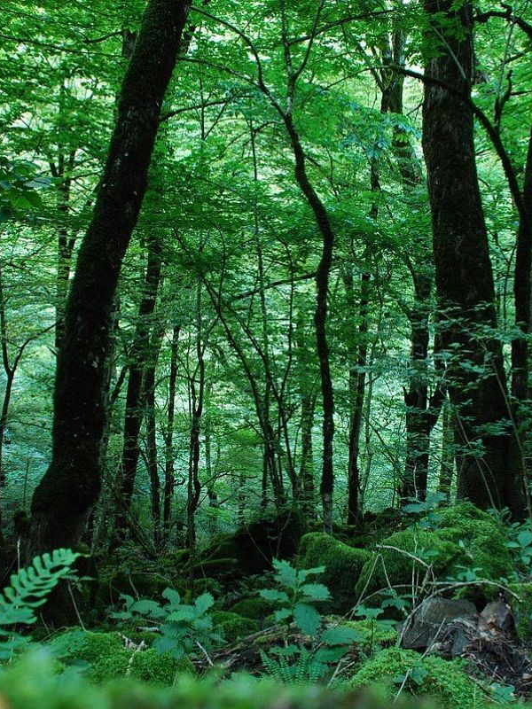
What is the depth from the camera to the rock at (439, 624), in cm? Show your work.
Edges: (405, 624), (474, 624)
True span across the line of sight ~ 31.6 cm
Apparent span = 474 - 405 = 69 px
Focal length ~ 630 px
Distance from the camera = focal length * true span / apparent span = 630 * 31.6 / 69 = 288.5 cm
